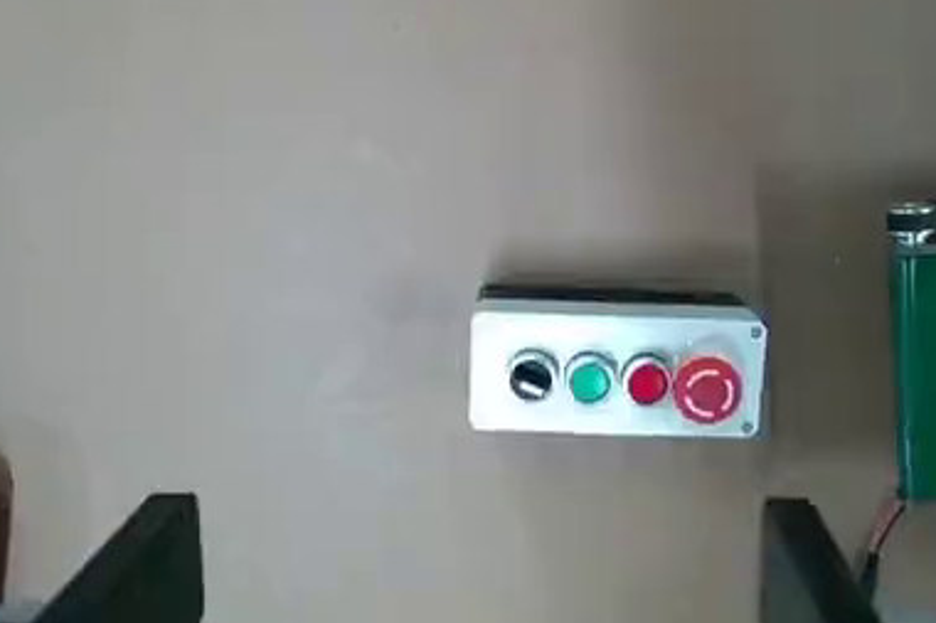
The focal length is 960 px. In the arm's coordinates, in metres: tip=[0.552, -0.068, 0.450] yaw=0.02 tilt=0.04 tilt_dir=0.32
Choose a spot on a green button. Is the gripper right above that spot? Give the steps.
Green button: pixel (592, 380)
Where the gripper would land: (513, 200)
Gap right in the image ≈ 0.045 m
Gap up in the image ≈ -0.094 m
Image right, in the arm's axes = (cos(yaw), sin(yaw)) = (cos(0.02), sin(0.02)) = (1.000, 0.020)
Image up, in the arm's axes = (-sin(yaw), cos(yaw)) = (-0.020, 1.000)
Move = gap right × image right + gap up × image up = 0.045 × (1.000, 0.020) + (-0.094) × (-0.020, 1.000) = (0.047, -0.093) m
Target = tip + move = (0.552, -0.068) + (0.047, -0.093) = (0.599, -0.161) m
Length of the move = √(0.047² + (-0.093)²) = 0.104 m
Lined up (within 0.02 m)? 0.104 ≥ 0.02, so no
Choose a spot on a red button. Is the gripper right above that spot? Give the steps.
Red button: pixel (708, 392)
Where the gripper would land: (513, 200)
Gap right in the image ≈ 0.109 m
Gap up in the image ≈ -0.098 m
Image right, in the arm's axes = (cos(yaw), sin(yaw)) = (cos(0.02), sin(0.02)) = (1.000, 0.020)
Image up, in the arm's axes = (-sin(yaw), cos(yaw)) = (-0.020, 1.000)
Move = gap right × image right + gap up × image up = 0.109 × (1.000, 0.020) + (-0.098) × (-0.020, 1.000) = (0.111, -0.096) m
Target = tip + move = (0.552, -0.068) + (0.111, -0.096) = (0.663, -0.164) m
Length of the move = √(0.111² + (-0.096)²) = 0.147 m
Lined up (within 0.02 m)? 0.147 ≥ 0.02, so no
